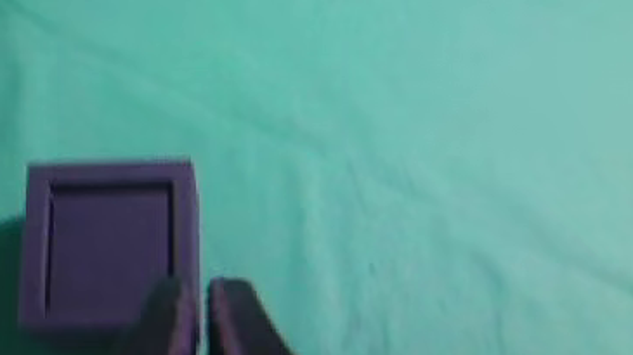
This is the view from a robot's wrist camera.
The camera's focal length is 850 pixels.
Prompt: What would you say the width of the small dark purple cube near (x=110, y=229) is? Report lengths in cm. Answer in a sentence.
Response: My estimate is 8.3cm.

